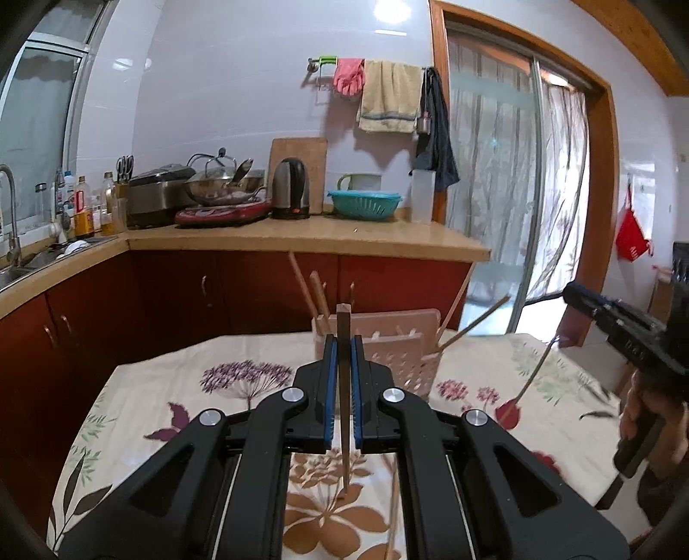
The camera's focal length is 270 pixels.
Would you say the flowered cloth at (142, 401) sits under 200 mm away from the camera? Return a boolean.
false
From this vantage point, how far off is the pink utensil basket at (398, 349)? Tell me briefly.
327 mm from the camera.
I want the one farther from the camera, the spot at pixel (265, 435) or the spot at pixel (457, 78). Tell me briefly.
The spot at pixel (457, 78), I'd say.
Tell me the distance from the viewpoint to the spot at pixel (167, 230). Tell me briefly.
Depth: 755 mm.
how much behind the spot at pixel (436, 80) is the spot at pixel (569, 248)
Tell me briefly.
Estimated 497 mm.
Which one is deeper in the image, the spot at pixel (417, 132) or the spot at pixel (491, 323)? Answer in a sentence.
The spot at pixel (491, 323) is further away.
